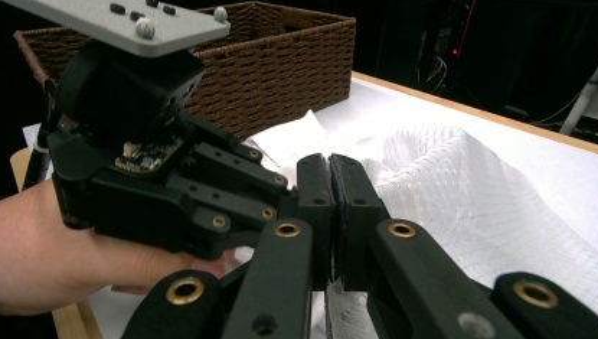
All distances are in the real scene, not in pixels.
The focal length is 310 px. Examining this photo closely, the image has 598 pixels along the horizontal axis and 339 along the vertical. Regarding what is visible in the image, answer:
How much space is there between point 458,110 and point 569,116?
1.226m

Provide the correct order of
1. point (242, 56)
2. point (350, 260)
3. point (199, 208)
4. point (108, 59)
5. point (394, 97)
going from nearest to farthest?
point (350, 260) < point (108, 59) < point (199, 208) < point (242, 56) < point (394, 97)

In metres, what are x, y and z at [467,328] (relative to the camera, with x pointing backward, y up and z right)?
(-0.046, -0.024, 0.025)

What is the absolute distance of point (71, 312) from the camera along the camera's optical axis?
226mm

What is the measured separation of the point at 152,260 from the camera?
140mm

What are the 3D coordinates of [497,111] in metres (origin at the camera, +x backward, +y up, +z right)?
(-1.475, 0.274, 0.944)

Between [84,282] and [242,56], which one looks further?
[242,56]

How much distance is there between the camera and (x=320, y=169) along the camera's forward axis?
10.0 centimetres

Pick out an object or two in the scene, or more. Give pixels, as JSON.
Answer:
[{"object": "mesh bag", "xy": [456, 183]}]

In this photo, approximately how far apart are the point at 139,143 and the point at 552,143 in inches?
18.32

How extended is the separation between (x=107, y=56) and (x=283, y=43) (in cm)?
29.7

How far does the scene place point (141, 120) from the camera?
0.116 m

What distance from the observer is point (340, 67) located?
464mm

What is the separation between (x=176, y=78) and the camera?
0.388 ft

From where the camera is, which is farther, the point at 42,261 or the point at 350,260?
the point at 42,261

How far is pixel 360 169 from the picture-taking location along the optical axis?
0.322 feet

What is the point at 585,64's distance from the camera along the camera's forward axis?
4.288ft

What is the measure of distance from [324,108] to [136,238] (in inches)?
15.22
